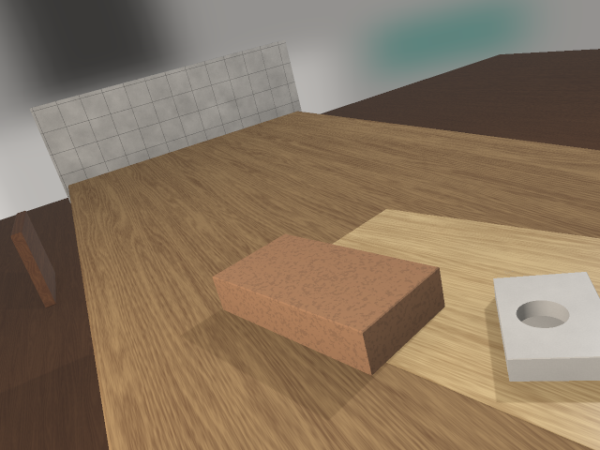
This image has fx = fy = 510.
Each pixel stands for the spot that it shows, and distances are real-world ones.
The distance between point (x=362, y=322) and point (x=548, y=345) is 0.112m.
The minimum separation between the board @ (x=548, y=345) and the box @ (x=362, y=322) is 0.037m.
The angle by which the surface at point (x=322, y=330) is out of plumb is 0°.
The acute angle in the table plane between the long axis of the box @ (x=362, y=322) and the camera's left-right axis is 46°.
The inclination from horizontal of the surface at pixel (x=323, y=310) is 0°.
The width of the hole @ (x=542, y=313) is 0.031m.
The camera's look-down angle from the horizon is 22°.
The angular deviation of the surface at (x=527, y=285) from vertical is 90°.
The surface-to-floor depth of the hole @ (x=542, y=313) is 0.012m.
